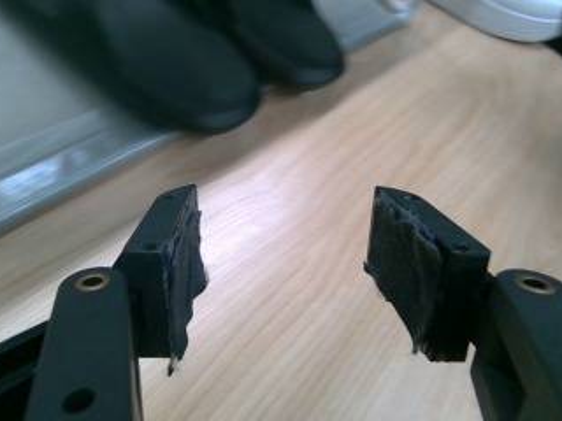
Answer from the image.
[request] what is distance of the black shoes near (174,60) to the camera
Options: 1.44 m | 0.79 m | 0.43 m | 0.24 m
[reply] 0.24 m
[request] Is the point at (462,374) more distant from the camera than 0.6 m?
Options: No | Yes
[reply] No
[request] How far does the camera sit from the point at (4,328)?
Options: 0.17 m | 0.04 m | 0.08 m | 0.02 m
[reply] 0.17 m
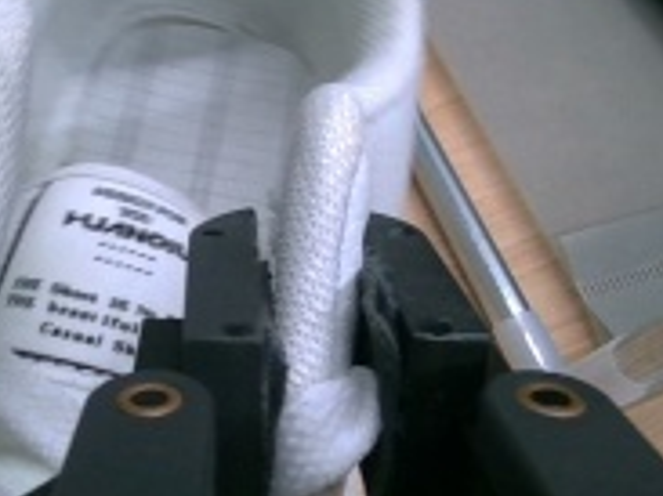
[request] what is distance of the point at (512,298) to the camera
Options: 0.20 m | 0.54 m | 0.33 m | 0.90 m
[reply] 0.20 m
[request] Is the point at (570,269) more distant from the camera than 0.1 m?
Options: Yes | No
[reply] Yes
[request] How far does the camera sit from the point at (501,280)?
Options: 0.11 m | 0.20 m
[reply] 0.20 m
